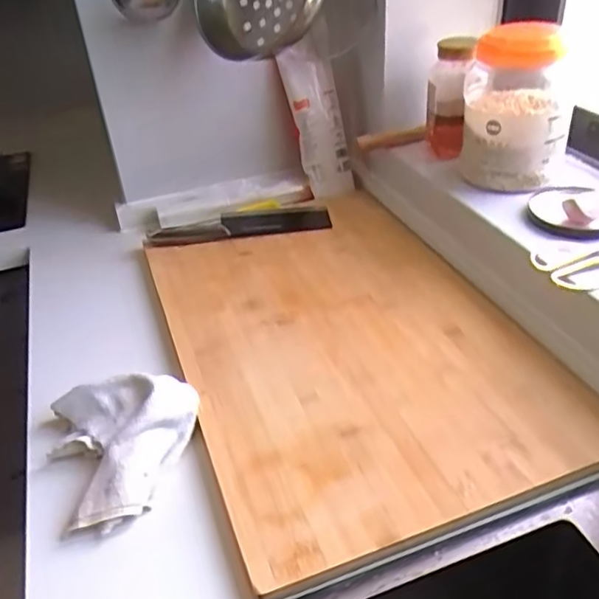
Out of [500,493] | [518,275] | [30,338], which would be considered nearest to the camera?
[500,493]

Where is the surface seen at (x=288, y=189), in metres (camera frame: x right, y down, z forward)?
(-0.020, -0.195, 1.041)

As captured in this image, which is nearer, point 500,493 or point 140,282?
point 500,493

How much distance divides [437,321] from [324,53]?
0.480m

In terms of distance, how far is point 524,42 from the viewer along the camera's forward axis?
2.415ft

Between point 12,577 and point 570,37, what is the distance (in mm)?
1431

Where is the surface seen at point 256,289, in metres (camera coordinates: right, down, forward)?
(-0.062, -0.014, 0.845)

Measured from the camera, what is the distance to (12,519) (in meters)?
1.284

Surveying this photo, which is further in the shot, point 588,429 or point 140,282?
point 140,282

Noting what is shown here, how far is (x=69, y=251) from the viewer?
1.043m

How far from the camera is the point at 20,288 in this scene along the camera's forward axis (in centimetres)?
108.1

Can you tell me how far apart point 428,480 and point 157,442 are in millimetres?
273

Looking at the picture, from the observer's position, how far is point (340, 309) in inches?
30.08

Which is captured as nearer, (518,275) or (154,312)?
(518,275)

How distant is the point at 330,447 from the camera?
1.936 ft

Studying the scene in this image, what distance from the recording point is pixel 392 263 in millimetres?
833

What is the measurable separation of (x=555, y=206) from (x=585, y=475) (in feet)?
1.109

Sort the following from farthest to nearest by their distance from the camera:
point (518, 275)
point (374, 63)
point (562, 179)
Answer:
point (374, 63) > point (562, 179) > point (518, 275)

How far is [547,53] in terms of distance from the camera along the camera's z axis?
2.403ft

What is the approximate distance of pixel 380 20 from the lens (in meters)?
0.879

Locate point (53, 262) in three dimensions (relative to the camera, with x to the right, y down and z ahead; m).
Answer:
(-0.439, -0.065, 1.053)

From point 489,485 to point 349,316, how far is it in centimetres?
28.3
